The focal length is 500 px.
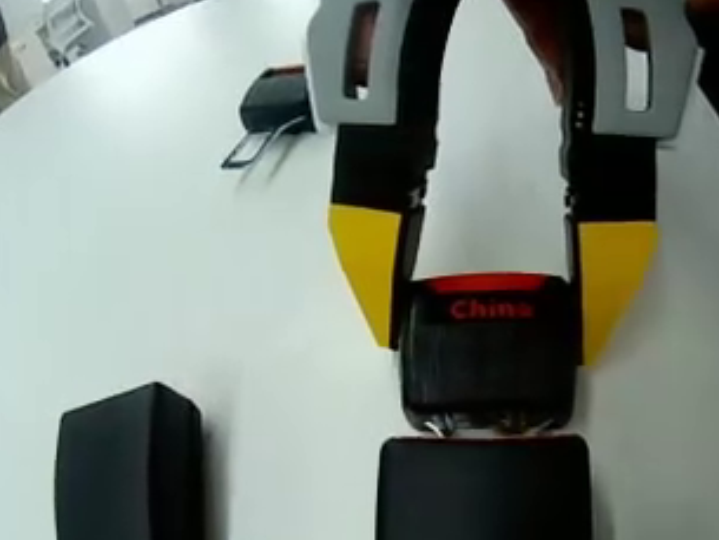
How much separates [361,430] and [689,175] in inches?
7.12

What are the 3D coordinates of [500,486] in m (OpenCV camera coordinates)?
(0.029, 0.046, 0.096)

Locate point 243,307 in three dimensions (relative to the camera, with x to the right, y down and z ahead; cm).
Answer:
(-4.5, 1.3, 19.4)

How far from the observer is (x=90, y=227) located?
27.0cm

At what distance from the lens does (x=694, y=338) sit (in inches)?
5.57

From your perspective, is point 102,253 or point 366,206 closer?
point 366,206

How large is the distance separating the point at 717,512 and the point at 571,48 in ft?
0.46

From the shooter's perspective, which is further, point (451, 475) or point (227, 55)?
point (227, 55)

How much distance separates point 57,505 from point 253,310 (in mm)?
101

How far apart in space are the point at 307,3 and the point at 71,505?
1.451ft

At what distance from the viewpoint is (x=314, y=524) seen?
5.26 inches

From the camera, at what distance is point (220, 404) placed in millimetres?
169

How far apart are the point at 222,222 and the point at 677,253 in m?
0.20

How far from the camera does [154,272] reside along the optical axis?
8.81 inches

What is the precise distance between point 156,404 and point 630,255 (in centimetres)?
14.2

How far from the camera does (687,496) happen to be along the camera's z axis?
0.361 feet

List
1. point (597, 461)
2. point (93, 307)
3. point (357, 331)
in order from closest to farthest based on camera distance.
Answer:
1. point (597, 461)
2. point (357, 331)
3. point (93, 307)

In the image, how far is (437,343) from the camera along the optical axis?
136mm

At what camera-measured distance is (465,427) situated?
0.426 feet

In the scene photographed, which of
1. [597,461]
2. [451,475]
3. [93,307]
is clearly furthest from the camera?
[93,307]

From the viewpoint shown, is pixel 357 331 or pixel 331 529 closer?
pixel 331 529

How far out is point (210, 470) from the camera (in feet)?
0.50

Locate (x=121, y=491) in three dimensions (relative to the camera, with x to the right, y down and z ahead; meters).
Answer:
(-0.074, 0.058, 0.127)
